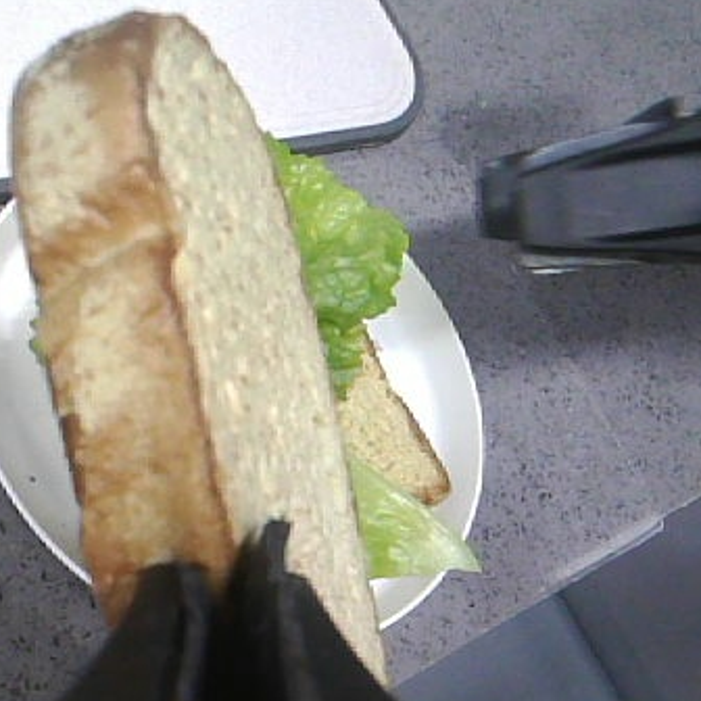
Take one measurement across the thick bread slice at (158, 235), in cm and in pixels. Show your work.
Physical size ≈ 6.8 cm
Opposite edges: (113, 20), (229, 572)
Apparent size = √((229 − 113)² + (572 − 20)²) = 564 px
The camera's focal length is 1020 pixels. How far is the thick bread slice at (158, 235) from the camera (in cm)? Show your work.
Depth = focal length × physical size / apparent size = 1020 × 6.8 / 564 = 12.3 cm
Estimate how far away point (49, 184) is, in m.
0.121
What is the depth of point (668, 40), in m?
0.573
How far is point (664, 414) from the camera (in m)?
0.441
